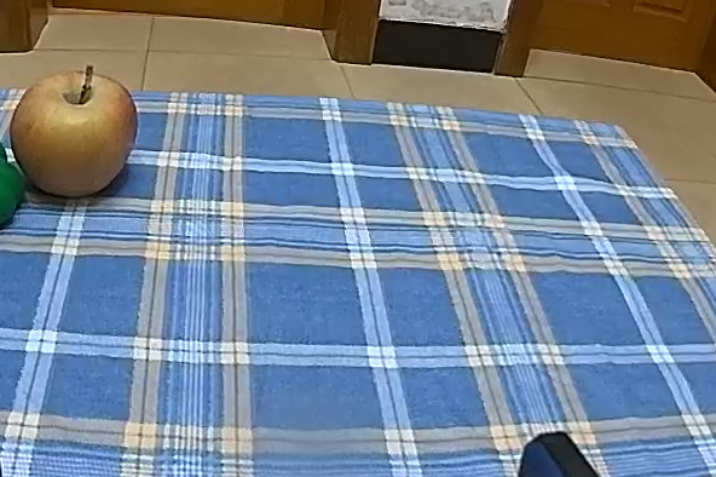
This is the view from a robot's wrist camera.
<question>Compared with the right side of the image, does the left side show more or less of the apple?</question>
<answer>More</answer>
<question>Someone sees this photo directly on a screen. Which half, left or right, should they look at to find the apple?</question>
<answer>Left</answer>
